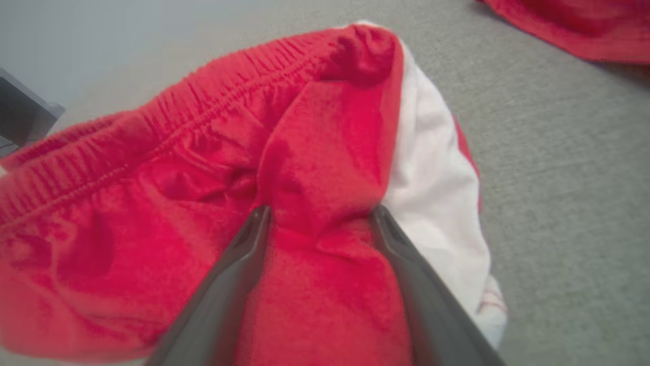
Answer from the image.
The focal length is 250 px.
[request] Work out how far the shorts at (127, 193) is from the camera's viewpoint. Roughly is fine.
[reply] 9 centimetres
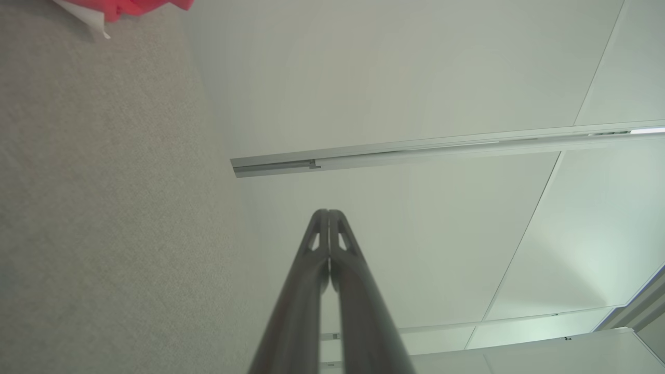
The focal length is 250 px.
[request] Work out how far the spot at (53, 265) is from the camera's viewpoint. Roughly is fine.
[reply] 13 centimetres
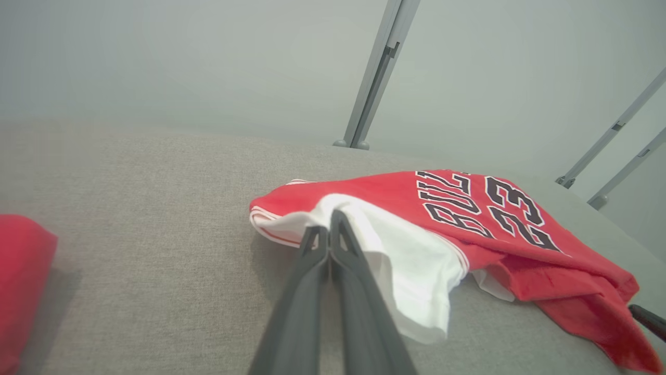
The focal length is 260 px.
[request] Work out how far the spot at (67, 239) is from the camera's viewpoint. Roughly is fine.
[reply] 18 centimetres
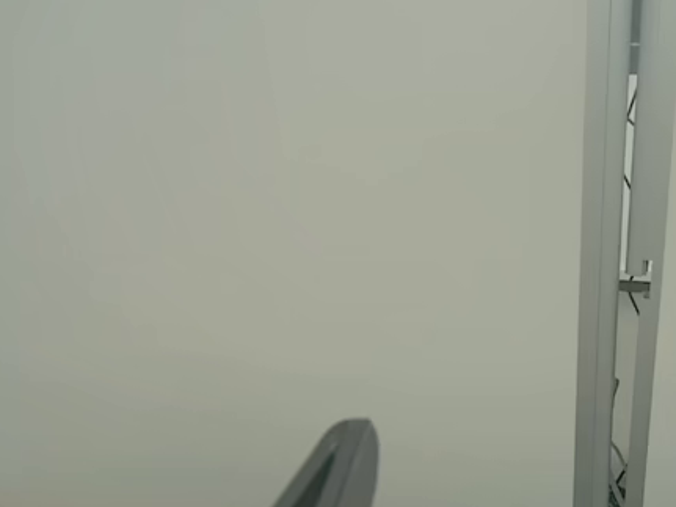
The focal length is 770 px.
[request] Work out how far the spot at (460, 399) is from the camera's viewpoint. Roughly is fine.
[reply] 74 centimetres
